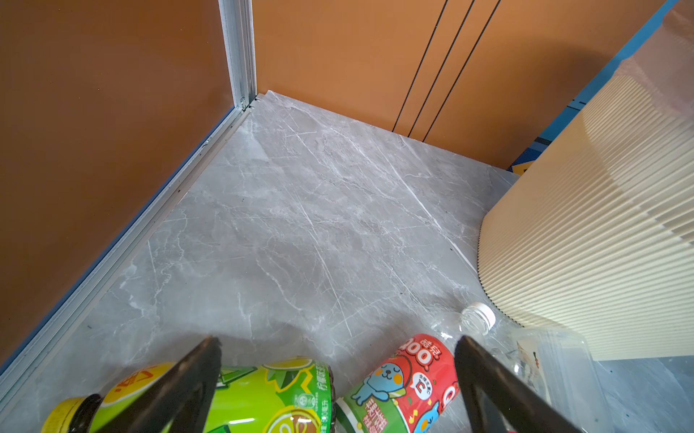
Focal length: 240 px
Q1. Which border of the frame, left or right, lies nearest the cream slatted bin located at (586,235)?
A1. right

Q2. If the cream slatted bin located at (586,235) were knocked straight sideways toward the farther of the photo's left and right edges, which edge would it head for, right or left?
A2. left

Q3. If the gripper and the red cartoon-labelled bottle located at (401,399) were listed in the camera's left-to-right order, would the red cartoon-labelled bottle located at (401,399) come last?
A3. yes

